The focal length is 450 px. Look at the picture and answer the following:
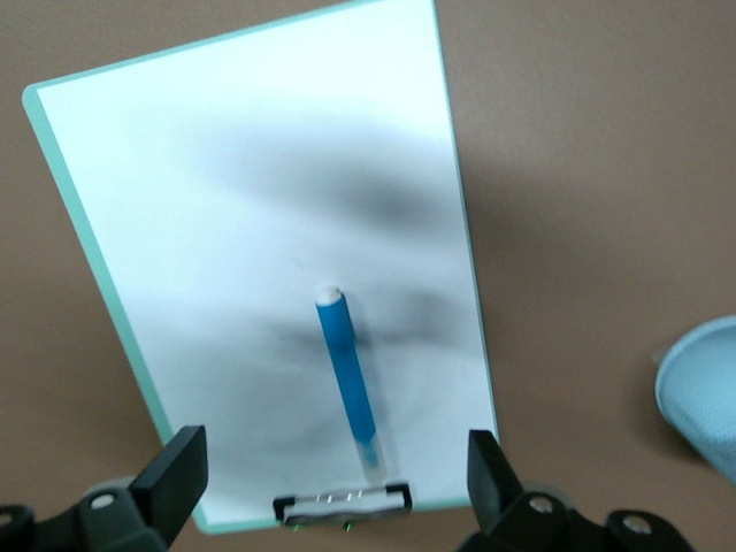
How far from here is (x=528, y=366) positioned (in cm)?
26.9

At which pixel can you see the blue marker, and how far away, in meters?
(349, 384), 0.265 meters

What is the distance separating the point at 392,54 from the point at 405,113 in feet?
0.09

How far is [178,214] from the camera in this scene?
25.2 cm

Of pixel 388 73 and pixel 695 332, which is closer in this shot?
pixel 388 73

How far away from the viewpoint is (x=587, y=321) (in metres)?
0.26

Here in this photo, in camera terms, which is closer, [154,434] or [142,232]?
[142,232]

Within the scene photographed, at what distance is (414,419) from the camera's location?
28.2 cm

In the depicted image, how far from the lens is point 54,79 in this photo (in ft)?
0.77

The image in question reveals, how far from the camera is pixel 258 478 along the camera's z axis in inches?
11.98

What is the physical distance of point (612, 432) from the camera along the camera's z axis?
11.03 inches

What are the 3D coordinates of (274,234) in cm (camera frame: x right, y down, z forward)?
(-5.5, -2.5, 25.2)

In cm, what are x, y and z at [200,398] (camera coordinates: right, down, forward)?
(-11.0, 7.8, 28.8)

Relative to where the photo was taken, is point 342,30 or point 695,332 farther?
point 695,332

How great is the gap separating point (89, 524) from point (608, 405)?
0.28 m

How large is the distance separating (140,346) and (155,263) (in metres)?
0.06

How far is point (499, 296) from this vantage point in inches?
10.11

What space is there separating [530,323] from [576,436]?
8.6 centimetres
